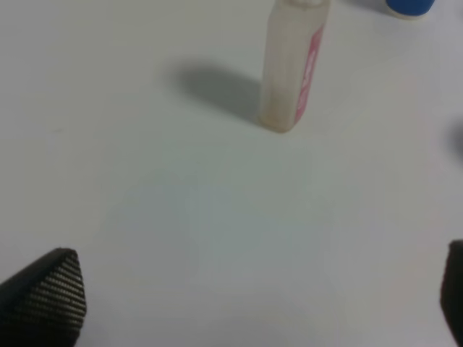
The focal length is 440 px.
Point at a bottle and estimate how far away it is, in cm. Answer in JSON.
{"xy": [296, 21], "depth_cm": 28.8}
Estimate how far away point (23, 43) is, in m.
0.436
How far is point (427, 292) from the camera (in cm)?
27.8
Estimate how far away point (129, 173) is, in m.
0.334
